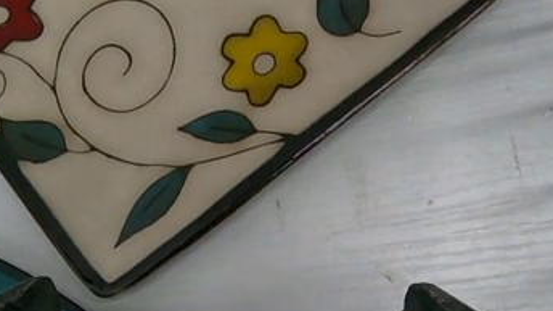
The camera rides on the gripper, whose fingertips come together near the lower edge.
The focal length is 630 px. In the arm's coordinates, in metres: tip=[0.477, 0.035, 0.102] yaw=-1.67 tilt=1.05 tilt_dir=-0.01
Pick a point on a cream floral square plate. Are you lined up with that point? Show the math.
Cream floral square plate: at (150, 13)
Going straight down, the gripper lands at: (273, 306)
Gap right in the picture: about -0.047 m
Gap up in the picture: about 0.114 m
Picture right, in the arm's axes = (cos(yaw), sin(yaw)) = (cos(-1.67), sin(-1.67)) = (-0.099, -0.995)
Picture up, in the arm's axes = (-sin(yaw), cos(yaw)) = (0.995, -0.099)
Move = gap right * picture right + gap up * picture up = -0.047 * (-0.099, -0.995) + 0.114 * (0.995, -0.099) = (0.118, 0.035) m
New position = tip + move = (0.477, 0.035) + (0.118, 0.035) = (0.595, 0.070) m
Distance to move = sqrt(0.118^2 + 0.035^2) = 0.123 m
Lined up (within 0.02 m)? 0.123 >= 0.02, so no
